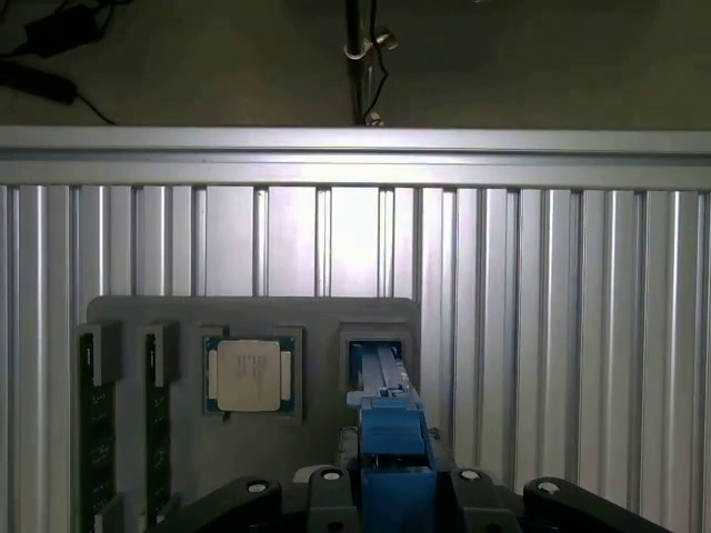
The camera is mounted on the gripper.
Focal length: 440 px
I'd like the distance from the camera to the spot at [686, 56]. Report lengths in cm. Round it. Around 111 cm.
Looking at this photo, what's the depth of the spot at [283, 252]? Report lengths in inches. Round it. Around 11 in.
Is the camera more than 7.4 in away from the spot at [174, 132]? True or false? True.
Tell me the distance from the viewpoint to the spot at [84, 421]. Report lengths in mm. Around 248 mm.
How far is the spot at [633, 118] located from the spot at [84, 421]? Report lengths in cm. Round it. Around 131 cm.
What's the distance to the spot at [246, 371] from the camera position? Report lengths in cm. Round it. Around 26 cm.
